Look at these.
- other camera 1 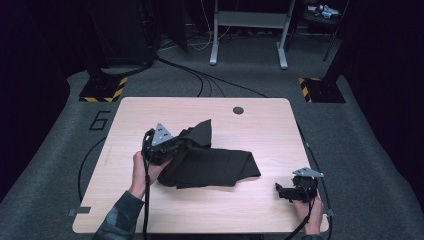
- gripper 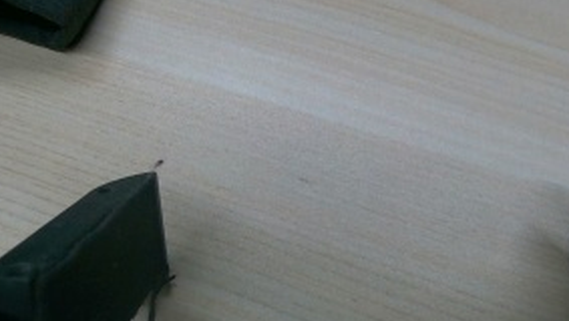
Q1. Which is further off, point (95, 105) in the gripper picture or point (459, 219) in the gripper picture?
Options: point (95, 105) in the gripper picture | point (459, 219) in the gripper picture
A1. point (95, 105) in the gripper picture

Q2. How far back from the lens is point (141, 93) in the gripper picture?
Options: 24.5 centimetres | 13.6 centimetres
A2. 13.6 centimetres

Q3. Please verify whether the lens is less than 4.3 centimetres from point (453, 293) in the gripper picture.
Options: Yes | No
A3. No

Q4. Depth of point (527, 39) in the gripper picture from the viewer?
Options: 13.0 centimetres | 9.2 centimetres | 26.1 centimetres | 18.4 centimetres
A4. 13.0 centimetres

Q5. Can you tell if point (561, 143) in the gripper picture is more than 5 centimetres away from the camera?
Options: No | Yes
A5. Yes

